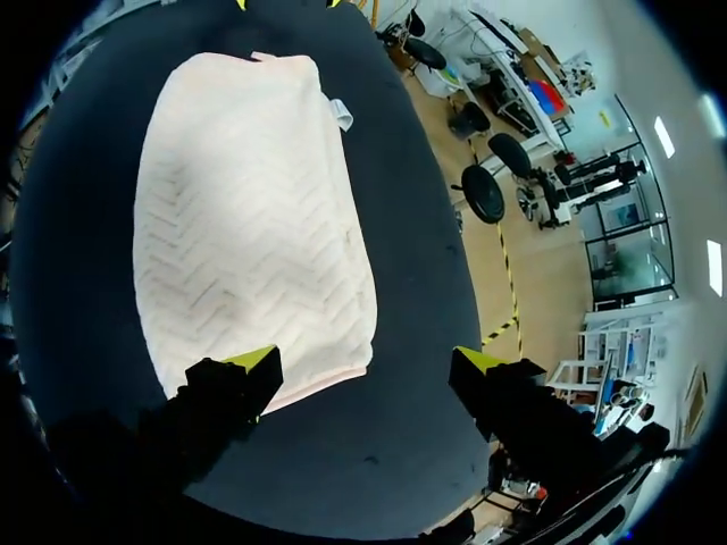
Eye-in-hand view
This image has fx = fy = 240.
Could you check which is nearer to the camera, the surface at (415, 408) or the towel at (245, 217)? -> Closer: the towel at (245, 217)
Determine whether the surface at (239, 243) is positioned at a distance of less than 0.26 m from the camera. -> yes
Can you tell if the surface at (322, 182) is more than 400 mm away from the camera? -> no
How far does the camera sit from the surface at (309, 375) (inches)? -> About 6.2 in.
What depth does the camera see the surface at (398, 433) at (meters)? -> The camera is 0.216 m from the surface at (398, 433).
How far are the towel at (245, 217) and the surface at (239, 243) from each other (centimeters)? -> About 2.2 cm apart.
